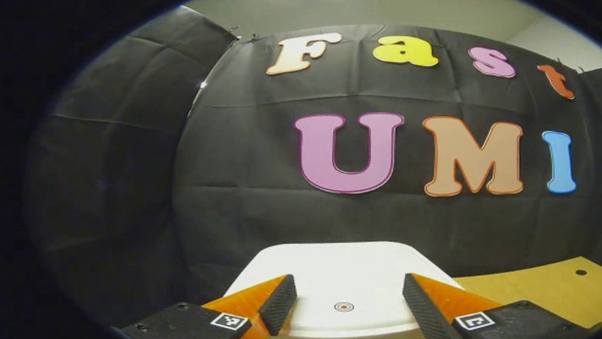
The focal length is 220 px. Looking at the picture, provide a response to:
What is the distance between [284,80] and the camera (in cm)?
69.9

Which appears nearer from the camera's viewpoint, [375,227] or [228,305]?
[228,305]

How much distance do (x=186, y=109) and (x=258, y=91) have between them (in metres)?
0.298

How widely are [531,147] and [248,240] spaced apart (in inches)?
38.44

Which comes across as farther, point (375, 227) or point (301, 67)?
point (301, 67)

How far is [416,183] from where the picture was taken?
0.528 m

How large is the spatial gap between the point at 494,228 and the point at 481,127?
356mm

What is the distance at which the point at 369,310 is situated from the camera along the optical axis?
11.5 centimetres

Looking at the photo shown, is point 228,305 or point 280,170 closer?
point 228,305

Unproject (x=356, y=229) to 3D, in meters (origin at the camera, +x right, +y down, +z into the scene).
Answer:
(0.156, 0.193, 0.578)

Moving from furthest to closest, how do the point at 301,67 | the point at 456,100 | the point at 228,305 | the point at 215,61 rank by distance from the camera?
the point at 215,61, the point at 301,67, the point at 456,100, the point at 228,305

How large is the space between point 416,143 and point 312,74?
42.4 centimetres

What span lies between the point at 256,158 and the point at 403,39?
708 mm

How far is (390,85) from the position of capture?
1.886ft

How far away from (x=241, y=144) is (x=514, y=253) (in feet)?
3.282

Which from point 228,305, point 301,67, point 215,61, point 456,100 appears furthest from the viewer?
point 215,61

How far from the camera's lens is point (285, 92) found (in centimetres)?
69.0

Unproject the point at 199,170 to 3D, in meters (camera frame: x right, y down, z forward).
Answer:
(-0.366, -0.004, 0.712)

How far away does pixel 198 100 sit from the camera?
30.46 inches

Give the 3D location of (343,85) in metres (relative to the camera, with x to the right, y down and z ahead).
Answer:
(0.117, -0.305, 0.627)

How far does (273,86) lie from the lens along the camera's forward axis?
2.324 ft

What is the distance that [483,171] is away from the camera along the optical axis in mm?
445

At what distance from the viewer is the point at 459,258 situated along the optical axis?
472 millimetres
